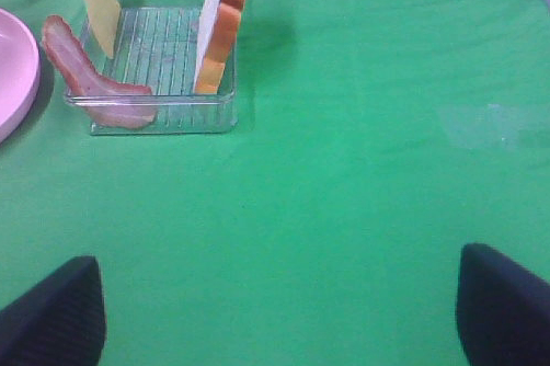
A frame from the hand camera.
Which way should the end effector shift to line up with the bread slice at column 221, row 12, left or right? left
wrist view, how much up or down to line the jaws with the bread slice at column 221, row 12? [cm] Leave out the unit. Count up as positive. +1.8
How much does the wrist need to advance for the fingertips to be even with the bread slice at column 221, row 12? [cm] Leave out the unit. 32.6
